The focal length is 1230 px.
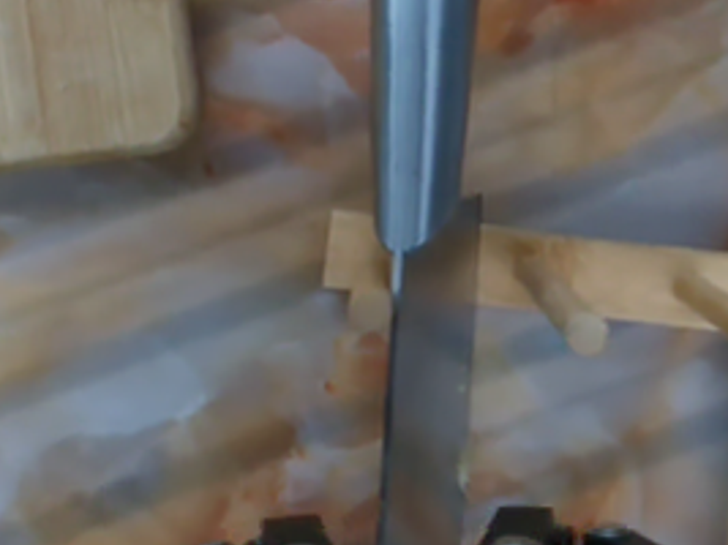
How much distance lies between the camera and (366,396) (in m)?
0.358

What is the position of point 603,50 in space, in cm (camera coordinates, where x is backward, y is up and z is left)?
(-34.3, 6.3, -6.8)

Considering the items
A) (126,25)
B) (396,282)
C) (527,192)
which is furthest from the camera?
(527,192)

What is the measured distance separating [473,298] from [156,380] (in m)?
0.093

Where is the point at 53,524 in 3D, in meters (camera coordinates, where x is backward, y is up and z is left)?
(-0.360, -0.071, 0.088)

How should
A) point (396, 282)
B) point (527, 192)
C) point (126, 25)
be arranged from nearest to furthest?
point (396, 282) < point (126, 25) < point (527, 192)

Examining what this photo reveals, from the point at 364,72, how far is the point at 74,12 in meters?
0.079

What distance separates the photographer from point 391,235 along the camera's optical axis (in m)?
0.262

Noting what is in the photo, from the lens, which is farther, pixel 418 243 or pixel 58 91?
pixel 58 91

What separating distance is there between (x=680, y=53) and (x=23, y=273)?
0.642 feet

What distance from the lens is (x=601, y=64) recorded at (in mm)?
344

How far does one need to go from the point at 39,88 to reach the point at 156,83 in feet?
0.100

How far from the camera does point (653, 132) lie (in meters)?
0.346

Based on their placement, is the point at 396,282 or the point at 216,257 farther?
the point at 216,257

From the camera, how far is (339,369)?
35.6 centimetres

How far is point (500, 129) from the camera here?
34.6 cm

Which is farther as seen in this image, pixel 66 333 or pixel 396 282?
pixel 66 333

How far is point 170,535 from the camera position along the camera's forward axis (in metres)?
0.360

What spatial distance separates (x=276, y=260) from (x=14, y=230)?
0.073 m

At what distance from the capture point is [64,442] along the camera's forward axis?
35.7 cm

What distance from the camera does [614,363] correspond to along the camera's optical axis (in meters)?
0.354

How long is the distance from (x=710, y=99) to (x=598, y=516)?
0.409ft

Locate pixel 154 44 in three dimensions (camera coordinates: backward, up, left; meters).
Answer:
(-0.327, 0.061, 0.056)
